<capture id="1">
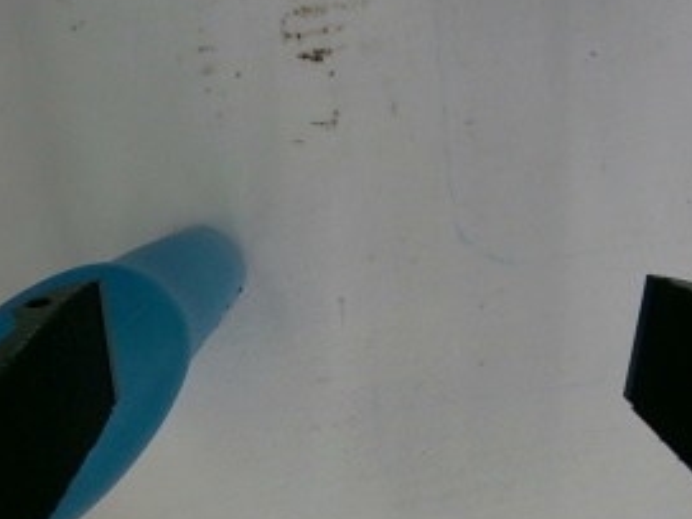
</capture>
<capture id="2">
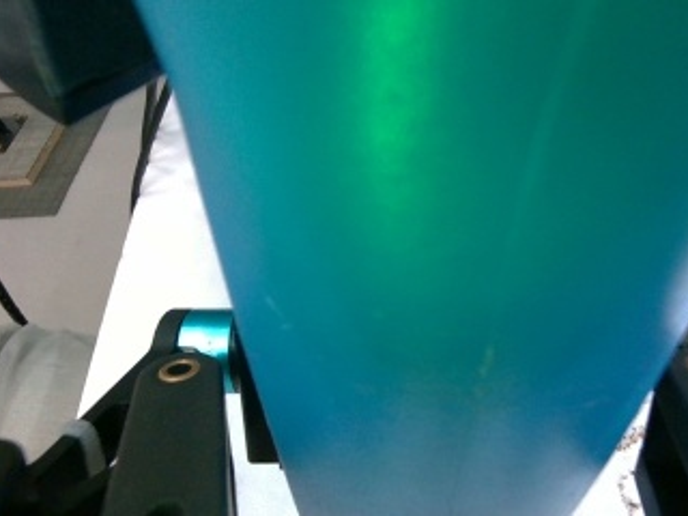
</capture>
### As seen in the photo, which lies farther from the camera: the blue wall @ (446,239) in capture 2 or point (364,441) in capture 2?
point (364,441) in capture 2

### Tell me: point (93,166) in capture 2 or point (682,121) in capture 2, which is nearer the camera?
point (682,121) in capture 2

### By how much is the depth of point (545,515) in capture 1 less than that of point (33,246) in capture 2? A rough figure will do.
0.96 meters

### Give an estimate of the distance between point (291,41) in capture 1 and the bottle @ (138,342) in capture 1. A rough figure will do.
about 0.19 meters

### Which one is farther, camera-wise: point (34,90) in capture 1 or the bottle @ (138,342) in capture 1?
point (34,90) in capture 1

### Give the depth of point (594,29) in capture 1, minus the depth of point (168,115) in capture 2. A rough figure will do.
-0.06 meters

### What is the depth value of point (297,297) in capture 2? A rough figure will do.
about 0.05 meters

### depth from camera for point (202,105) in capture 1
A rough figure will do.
about 0.28 meters

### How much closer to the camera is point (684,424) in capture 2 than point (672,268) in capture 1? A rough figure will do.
0.24 meters

